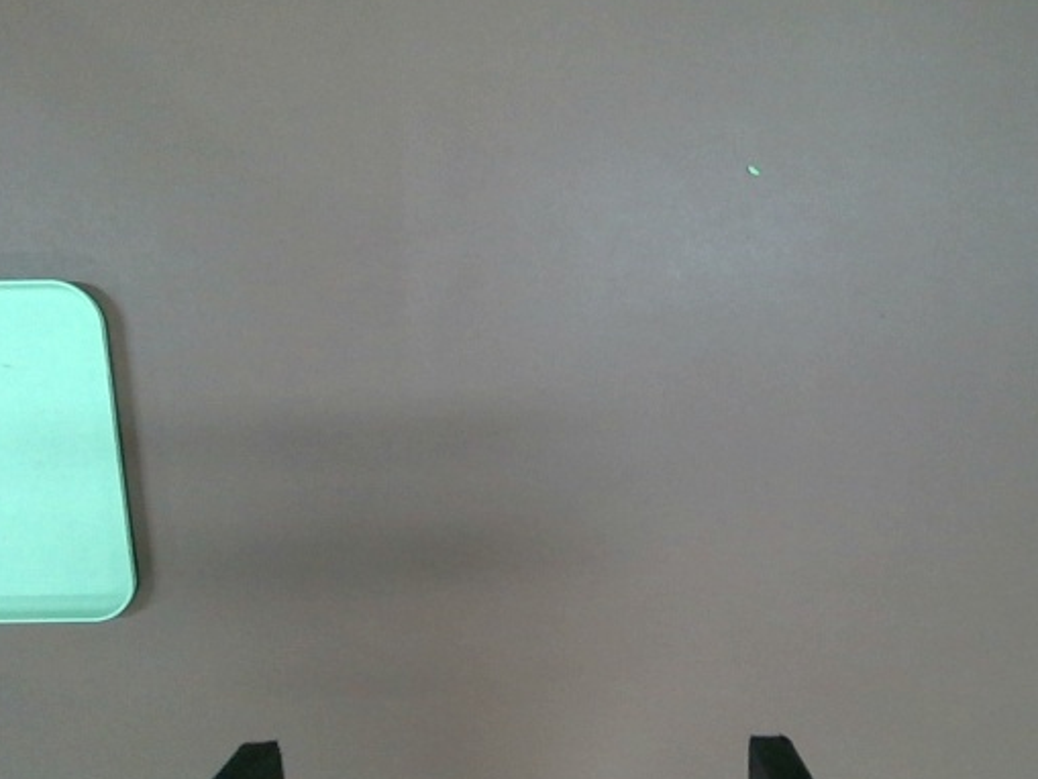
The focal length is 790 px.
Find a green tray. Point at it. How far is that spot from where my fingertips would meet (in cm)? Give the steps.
Where the fingertips would meet: pixel (518, 753), depth ≈ 16.4 cm
Green tray: pixel (19, 478), depth ≈ 60.9 cm
Forward = object depth − fingertip depth = 60.9 − 16.4 = 44.5 cm
Right of the fingertips ≈ -41.9 cm
Down from the fingertips ≈ -5.0 cm
Distance = √(forward² + right² + down²) = √(44.5² + (-41.9)² + (-5.0)²) = 61.3 cm
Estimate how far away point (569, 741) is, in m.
0.658
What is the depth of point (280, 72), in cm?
55.4
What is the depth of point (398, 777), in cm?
66.6
